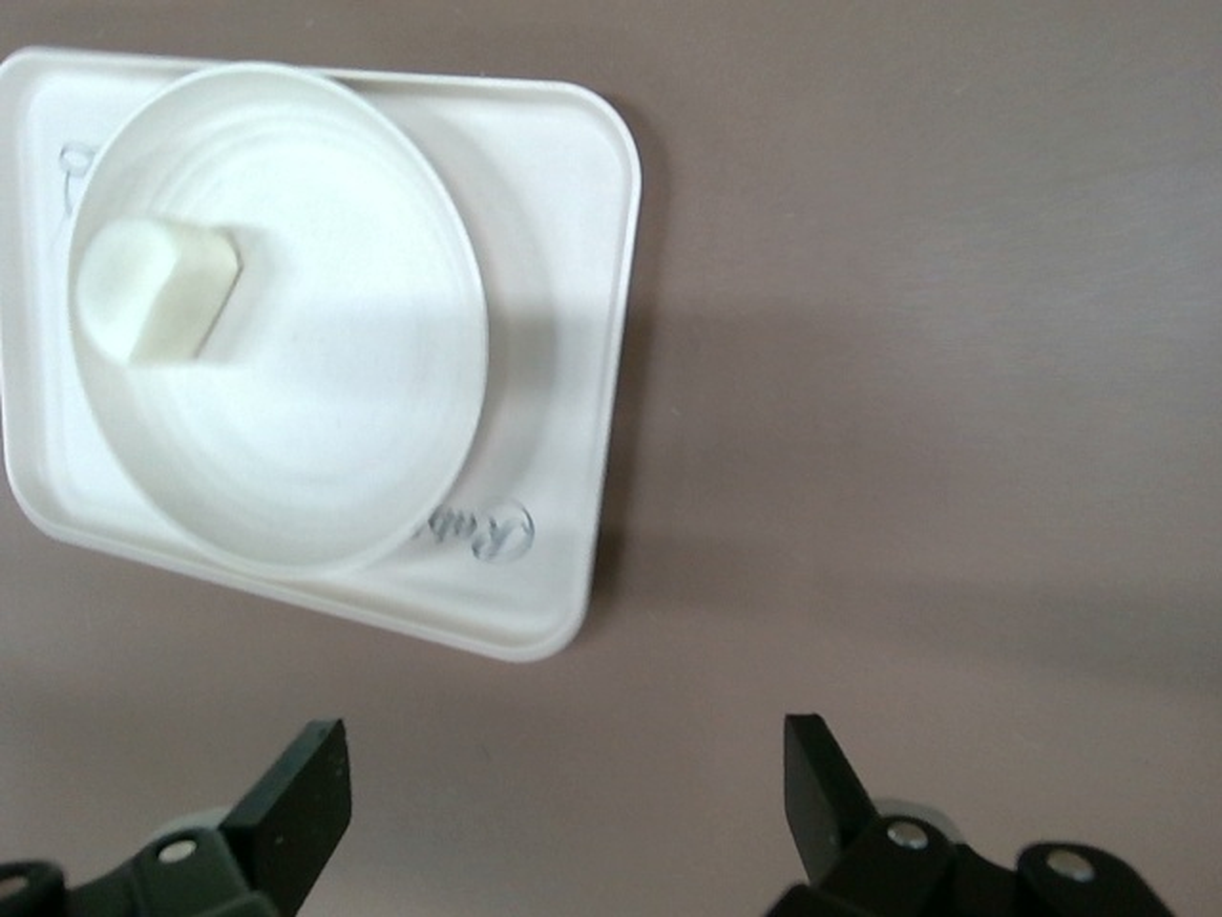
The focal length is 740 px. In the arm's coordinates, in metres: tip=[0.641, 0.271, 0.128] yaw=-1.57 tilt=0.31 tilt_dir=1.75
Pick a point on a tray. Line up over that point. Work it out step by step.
Tray: pixel (571, 384)
Where the gripper would land: (687, 558)
Error right in the image: about -0.045 m
Error up in the image: about 0.067 m
Image right, in the arm's axes = (cos(yaw), sin(yaw)) = (cos(-1.57), sin(-1.57)) = (0.001, -1.000)
Image up, in the arm's axes = (-sin(yaw), cos(yaw)) = (1.000, 0.001)
Move = error right * image right + error up * image up = -0.045 * (0.001, -1.000) + 0.067 * (1.000, 0.001) = (0.067, 0.045) m
New position = tip + move = (0.641, 0.271) + (0.067, 0.045) = (0.708, 0.316) m
Length of the move = sqrt(0.067^2 + 0.045^2) = 0.081 m
Lined up to begin with (within 0.02 m)? 0.081 >= 0.02, so no
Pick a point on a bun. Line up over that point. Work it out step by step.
Bun: pixel (157, 287)
Where the gripper would land: (687, 558)
Error right in the image: about -0.207 m
Error up in the image: about 0.108 m
Image right, in the arm's axes = (cos(yaw), sin(yaw)) = (cos(-1.57), sin(-1.57)) = (0.001, -1.000)
Image up, in the arm's axes = (-sin(yaw), cos(yaw)) = (1.000, 0.001)
Move = error right * image right + error up * image up = -0.207 * (0.001, -1.000) + 0.108 * (1.000, 0.001) = (0.108, 0.207) m
New position = tip + move = (0.641, 0.271) + (0.108, 0.207) = (0.749, 0.478) m
Length of the move = sqrt(0.108^2 + 0.207^2) = 0.233 m
Lined up to begin with (within 0.02 m)? 0.233 >= 0.02, so no
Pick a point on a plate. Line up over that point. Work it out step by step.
Plate: pixel (325, 438)
Where the gripper would land: (687, 558)
Error right in the image: about -0.159 m
Error up in the image: about 0.044 m
Image right, in the arm's axes = (cos(yaw), sin(yaw)) = (cos(-1.57), sin(-1.57)) = (0.001, -1.000)
Image up, in the arm's axes = (-sin(yaw), cos(yaw)) = (1.000, 0.001)
Move = error right * image right + error up * image up = -0.159 * (0.001, -1.000) + 0.044 * (1.000, 0.001) = (0.044, 0.159) m
New position = tip + move = (0.641, 0.271) + (0.044, 0.159) = (0.685, 0.430) m
Length of the move = sqrt(0.044^2 + 0.159^2) = 0.165 m
Lined up to begin with (within 0.02 m)? 0.165 >= 0.02, so no
